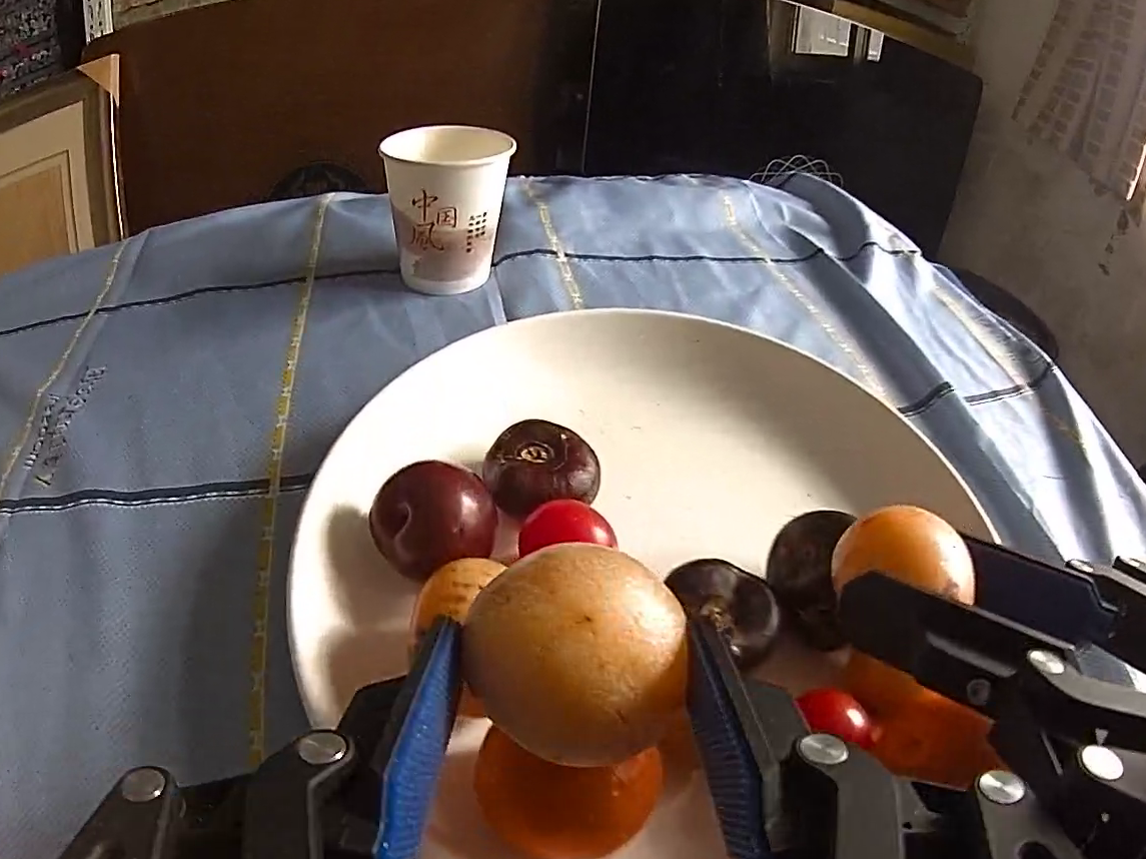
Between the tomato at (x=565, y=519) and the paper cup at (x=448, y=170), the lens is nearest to the tomato.
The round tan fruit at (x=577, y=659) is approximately 4.2 cm in width.
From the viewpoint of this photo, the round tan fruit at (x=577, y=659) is 10.5 cm away.
